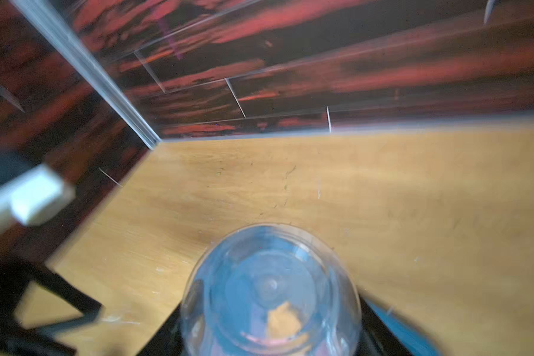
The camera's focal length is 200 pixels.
Lining my fingers up with the upended jar takes a sideways move of 0.7 cm left.
In this image, the depth of the upended jar is roughly 7.4 cm.
